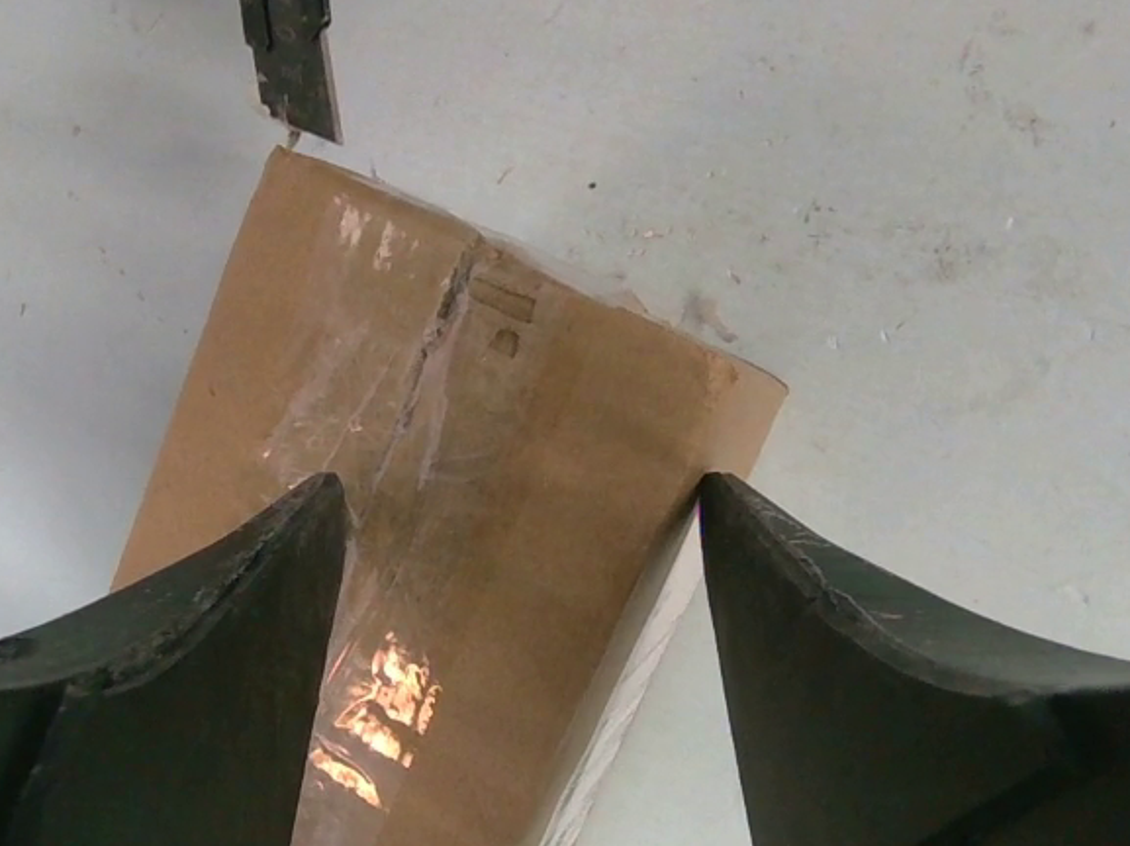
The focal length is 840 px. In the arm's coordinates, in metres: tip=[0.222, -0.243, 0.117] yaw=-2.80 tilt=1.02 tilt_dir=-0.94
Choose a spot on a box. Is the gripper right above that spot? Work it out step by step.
Box: pixel (517, 418)
Spot straight below the gripper: (525, 489)
Offset right in the picture ≈ 0.000 m
Offset up in the picture ≈ 0.012 m
Picture right, in the arm's axes = (cos(yaw), sin(yaw)) = (cos(-2.80), sin(-2.80)) = (-0.942, -0.335)
Picture up, in the arm's axes = (-sin(yaw), cos(yaw)) = (0.335, -0.942)
Move = offset right × picture right + offset up × picture up = 0.000 × (-0.942, -0.335) + 0.012 × (0.335, -0.942) = (0.004, -0.011) m
Goal = tip + move = (0.222, -0.243) + (0.004, -0.011) = (0.226, -0.254) m
Distance to move = √(0.004² + (-0.011)²) = 0.012 m
Lined up (within 0.02 m)? 0.012 < 0.02, so yes
